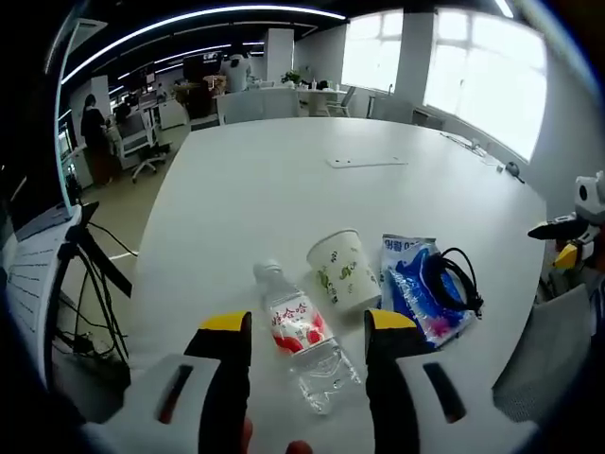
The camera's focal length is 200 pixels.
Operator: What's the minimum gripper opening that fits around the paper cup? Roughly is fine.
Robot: Approximately 56 millimeters.
